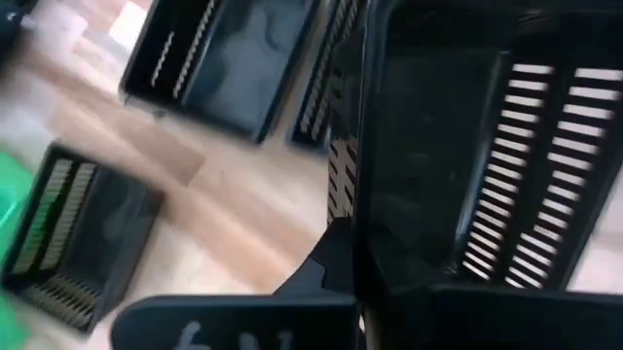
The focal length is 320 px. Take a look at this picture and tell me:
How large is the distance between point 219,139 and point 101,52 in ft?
0.592

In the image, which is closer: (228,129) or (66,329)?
(228,129)

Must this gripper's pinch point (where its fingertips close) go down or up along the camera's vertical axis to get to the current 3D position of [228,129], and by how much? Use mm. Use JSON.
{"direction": "up", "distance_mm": 52}

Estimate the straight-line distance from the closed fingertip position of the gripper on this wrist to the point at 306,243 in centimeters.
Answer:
20.4

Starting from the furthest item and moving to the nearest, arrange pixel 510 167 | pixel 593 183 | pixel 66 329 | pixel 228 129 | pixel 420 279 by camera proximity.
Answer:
pixel 66 329 → pixel 228 129 → pixel 510 167 → pixel 593 183 → pixel 420 279

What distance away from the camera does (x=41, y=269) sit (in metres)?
0.330

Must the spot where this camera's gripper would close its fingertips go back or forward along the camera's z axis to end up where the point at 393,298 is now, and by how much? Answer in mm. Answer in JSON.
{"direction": "back", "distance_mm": 50}

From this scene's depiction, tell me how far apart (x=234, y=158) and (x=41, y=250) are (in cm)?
22.3

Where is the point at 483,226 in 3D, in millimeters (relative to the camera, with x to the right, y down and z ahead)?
(113, 33, 207)

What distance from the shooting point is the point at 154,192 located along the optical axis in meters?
0.320

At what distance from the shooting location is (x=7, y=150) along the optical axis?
37.0 centimetres

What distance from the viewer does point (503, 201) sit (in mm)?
196

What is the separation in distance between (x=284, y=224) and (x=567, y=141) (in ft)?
0.749

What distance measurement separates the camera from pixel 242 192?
32.1cm

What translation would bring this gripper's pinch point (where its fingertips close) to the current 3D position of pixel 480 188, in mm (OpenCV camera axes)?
(101, -11, 100)

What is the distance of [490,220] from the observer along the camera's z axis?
0.667 ft

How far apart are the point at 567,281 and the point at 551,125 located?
0.085m

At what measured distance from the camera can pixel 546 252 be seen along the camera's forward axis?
17.5 centimetres

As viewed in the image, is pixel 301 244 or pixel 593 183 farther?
pixel 301 244

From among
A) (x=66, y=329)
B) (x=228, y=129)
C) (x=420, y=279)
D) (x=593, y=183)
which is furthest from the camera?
(x=66, y=329)

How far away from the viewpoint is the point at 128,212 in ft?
1.107

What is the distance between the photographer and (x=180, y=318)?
3.5cm

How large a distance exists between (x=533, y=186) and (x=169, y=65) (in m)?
0.268

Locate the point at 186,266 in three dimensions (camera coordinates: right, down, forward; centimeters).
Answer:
(-13.1, 9.4, 32.4)

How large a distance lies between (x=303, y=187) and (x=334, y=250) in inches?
9.24

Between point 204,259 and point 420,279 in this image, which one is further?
point 204,259

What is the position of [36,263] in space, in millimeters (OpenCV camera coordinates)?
(-288, 92, 325)
